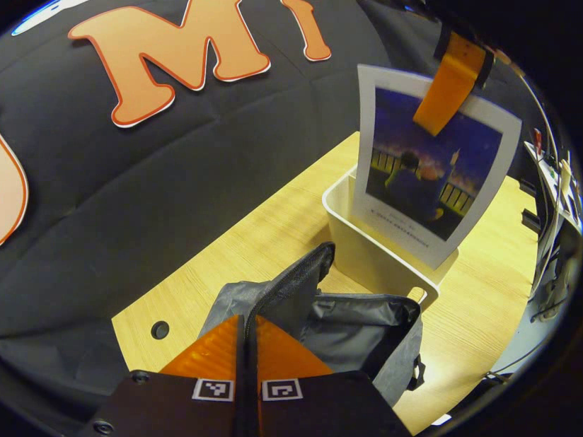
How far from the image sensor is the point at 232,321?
11.8cm

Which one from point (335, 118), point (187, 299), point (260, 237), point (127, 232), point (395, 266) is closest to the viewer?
point (395, 266)

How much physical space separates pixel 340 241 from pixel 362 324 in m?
0.169

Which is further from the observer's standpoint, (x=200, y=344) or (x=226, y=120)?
(x=226, y=120)

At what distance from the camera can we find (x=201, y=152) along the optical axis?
41.5cm

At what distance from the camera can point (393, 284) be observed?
1.100ft

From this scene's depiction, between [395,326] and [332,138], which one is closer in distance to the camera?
[395,326]

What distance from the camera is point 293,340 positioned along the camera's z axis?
0.333 feet

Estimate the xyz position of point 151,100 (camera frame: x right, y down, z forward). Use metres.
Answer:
(-0.221, -0.237, 0.280)

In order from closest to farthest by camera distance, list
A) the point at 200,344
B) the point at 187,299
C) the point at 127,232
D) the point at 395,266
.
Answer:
the point at 200,344
the point at 395,266
the point at 127,232
the point at 187,299

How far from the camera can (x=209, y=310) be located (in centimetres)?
43.3

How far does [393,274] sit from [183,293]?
18.07 inches

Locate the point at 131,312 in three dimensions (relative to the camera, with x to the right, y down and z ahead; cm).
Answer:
(-41.5, 29.2, 44.4)

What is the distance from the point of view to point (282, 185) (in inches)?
26.63

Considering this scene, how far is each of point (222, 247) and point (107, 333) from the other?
1.564 ft

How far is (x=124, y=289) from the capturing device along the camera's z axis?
41.9 cm

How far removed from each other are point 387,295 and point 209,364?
0.325m

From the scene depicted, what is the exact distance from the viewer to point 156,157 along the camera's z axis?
34.4 centimetres

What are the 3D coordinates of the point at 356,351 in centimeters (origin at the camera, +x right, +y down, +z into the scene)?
(12.3, 24.5, 30.7)

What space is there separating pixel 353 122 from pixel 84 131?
0.879 meters

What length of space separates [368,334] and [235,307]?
0.256 meters

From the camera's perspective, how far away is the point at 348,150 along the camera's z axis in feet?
2.575

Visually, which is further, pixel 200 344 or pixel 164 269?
pixel 164 269
